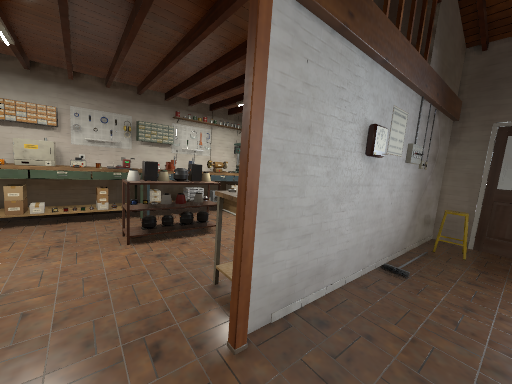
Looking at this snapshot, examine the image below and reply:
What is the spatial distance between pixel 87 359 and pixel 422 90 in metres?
3.838

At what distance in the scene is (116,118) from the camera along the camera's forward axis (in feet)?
13.091

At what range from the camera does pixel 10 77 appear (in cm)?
322.2

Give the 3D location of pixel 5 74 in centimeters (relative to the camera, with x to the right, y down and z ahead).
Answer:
(-359.3, -168.5, 318.9)

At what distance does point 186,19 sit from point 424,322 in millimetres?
3311

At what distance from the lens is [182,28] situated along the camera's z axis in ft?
7.228

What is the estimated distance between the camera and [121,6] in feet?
6.371

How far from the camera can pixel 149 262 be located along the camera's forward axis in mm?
2416

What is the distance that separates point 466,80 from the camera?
12.322ft

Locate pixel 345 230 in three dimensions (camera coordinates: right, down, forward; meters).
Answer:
(0.855, 0.368, 2.124)

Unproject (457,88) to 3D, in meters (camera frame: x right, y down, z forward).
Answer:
(3.420, -1.757, 3.773)

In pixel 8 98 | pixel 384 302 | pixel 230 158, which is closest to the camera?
pixel 384 302

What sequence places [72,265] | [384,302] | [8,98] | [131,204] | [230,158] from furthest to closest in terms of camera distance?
1. [230,158]
2. [8,98]
3. [131,204]
4. [72,265]
5. [384,302]

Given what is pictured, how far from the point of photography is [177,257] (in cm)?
258.8

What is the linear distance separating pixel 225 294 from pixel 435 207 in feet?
13.528

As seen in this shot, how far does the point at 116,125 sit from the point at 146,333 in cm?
385.7

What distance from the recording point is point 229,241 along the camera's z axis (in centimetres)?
323.1

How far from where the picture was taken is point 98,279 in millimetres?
2022

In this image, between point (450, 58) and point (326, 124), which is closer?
point (326, 124)

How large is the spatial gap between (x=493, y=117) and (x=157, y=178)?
17.220 feet

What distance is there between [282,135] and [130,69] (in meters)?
3.208

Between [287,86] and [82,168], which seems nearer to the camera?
[287,86]

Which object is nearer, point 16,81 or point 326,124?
point 326,124
